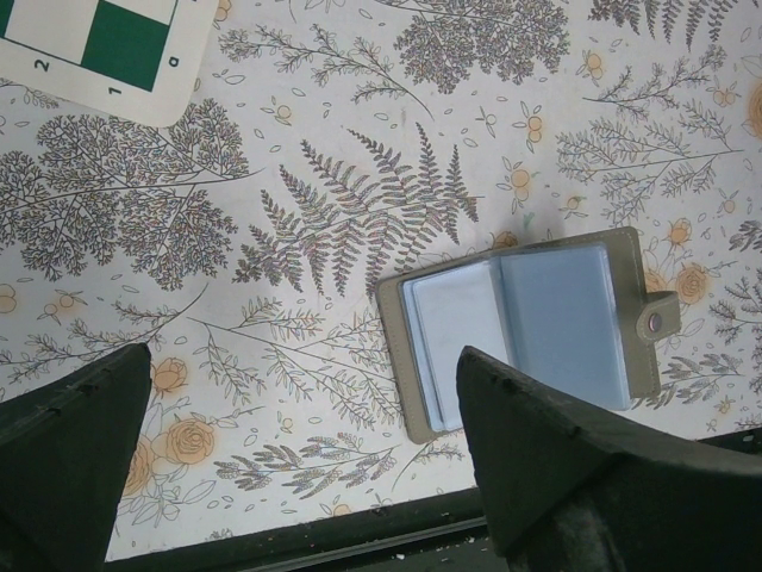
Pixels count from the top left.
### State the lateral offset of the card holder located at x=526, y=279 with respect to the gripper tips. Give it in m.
Right 0.132m

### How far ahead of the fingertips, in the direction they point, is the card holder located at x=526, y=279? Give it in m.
Around 0.118m

